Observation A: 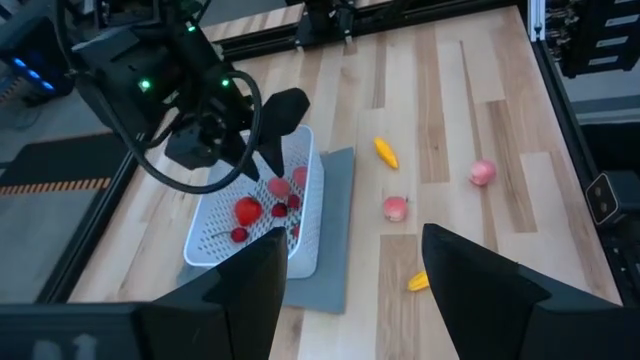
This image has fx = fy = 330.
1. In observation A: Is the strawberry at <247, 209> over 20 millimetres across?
Yep
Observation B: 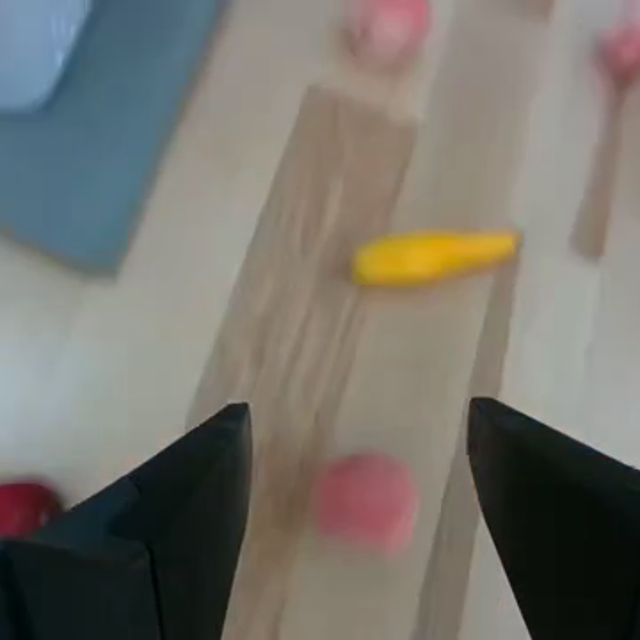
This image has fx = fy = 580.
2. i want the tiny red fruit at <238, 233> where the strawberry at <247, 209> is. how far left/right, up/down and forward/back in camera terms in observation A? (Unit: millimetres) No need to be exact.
right: 11, up: 33 and forward: 6
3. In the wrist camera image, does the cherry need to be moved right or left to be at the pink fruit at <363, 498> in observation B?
right
